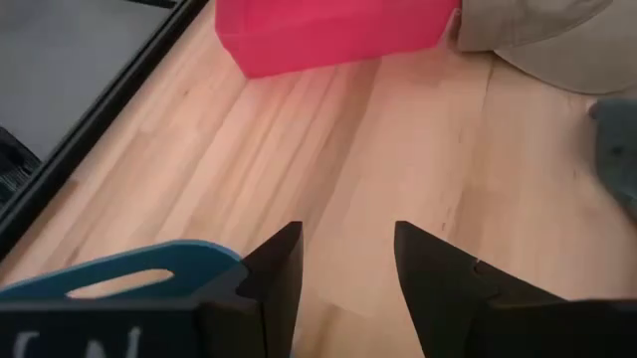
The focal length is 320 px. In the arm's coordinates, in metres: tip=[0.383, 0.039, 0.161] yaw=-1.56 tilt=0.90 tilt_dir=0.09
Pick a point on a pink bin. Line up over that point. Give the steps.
Pink bin: pixel (282, 35)
Spot straight below the gripper: (355, 318)
Offset right in the image ≈ -0.060 m
Offset up in the image ≈ 0.262 m
Image right, in the arm's axes = (cos(yaw), sin(yaw)) = (cos(-1.56), sin(-1.56)) = (0.011, -1.000)
Image up, in the arm's axes = (-sin(yaw), cos(yaw)) = (1.000, 0.011)
Move = offset right × image right + offset up × image up = -0.060 × (0.011, -1.000) + 0.262 × (1.000, 0.011) = (0.261, 0.063) m
Goal = tip + move = (0.383, 0.039) + (0.261, 0.063) = (0.644, 0.102) m
Length of the move = √(0.261² + 0.063²) = 0.268 m
Already lined up (within 0.02 m)? 0.268 ≥ 0.02, so no
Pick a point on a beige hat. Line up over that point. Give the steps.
Beige hat: pixel (567, 39)
Spot straight below the gripper: (355, 318)
Offset right in the image ≈ 0.232 m
Offset up in the image ≈ 0.256 m
Image right, in the arm's axes = (cos(yaw), sin(yaw)) = (cos(-1.56), sin(-1.56)) = (0.011, -1.000)
Image up, in the arm's axes = (-sin(yaw), cos(yaw)) = (1.000, 0.011)
Move = offset right × image right + offset up × image up = 0.232 × (0.011, -1.000) + 0.256 × (1.000, 0.011) = (0.259, -0.229) m
Goal = tip + move = (0.383, 0.039) + (0.259, -0.229) = (0.642, -0.190) m
Length of the move = √(0.259² + (-0.229)²) = 0.346 m
Already lined up (within 0.02 m)? 0.346 ≥ 0.02, so no
